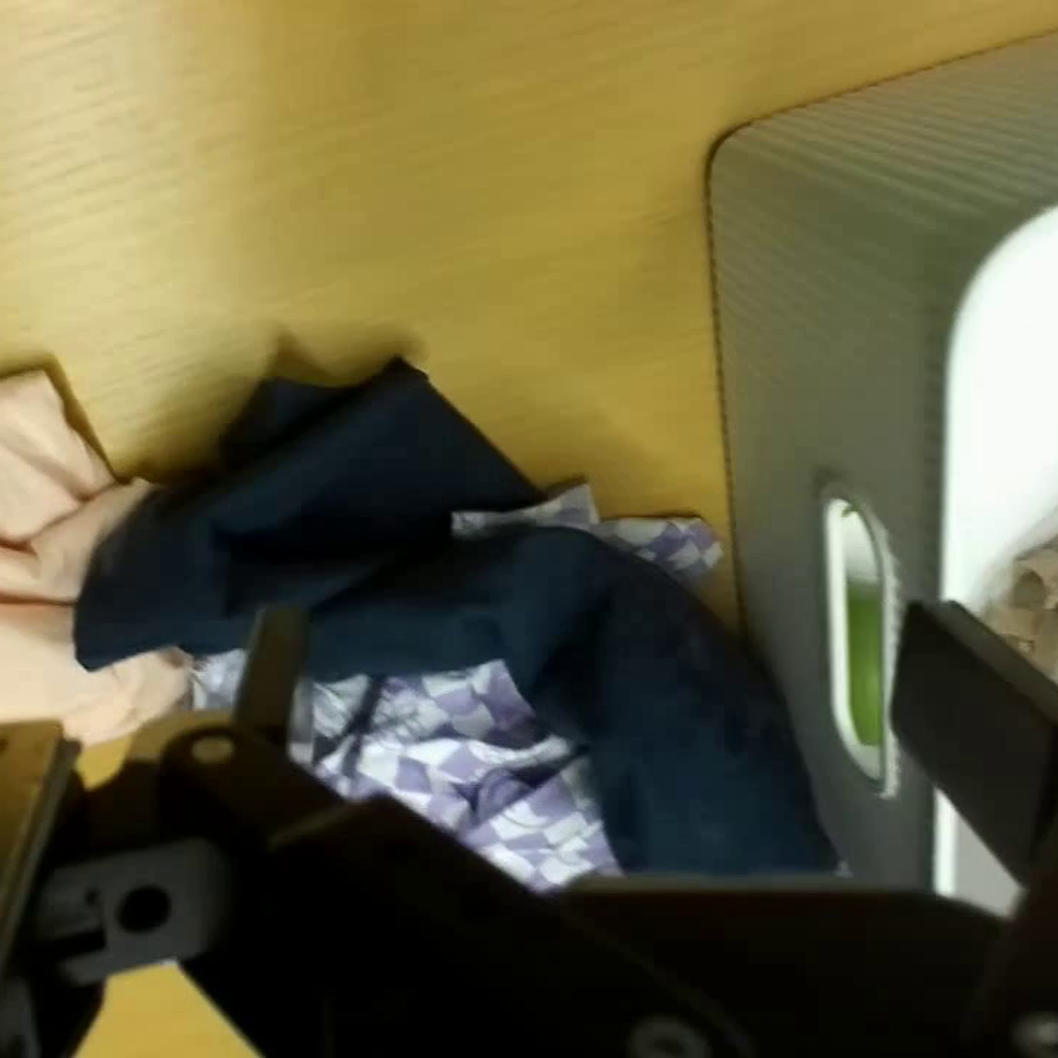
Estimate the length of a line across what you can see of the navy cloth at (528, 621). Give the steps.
Physical span ~ 22.8 cm
Endpoints: (178, 489), (785, 718)
Span in the image = sqrt((785 - 178)**2 + (718 - 489)**2) = 649 px
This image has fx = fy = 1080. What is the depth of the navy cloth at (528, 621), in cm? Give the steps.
Distance from the camera = focal length * physical span / span in the image = 1080 * 22.8 / 649 = 37.9 cm
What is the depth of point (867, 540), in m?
0.320
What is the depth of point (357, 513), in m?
0.371
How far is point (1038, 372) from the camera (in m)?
0.411
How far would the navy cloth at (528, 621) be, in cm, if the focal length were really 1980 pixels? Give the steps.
Distance from the camera = focal length * physical span / span in the image = 1980 * 22.8 / 649 = 69.6 cm
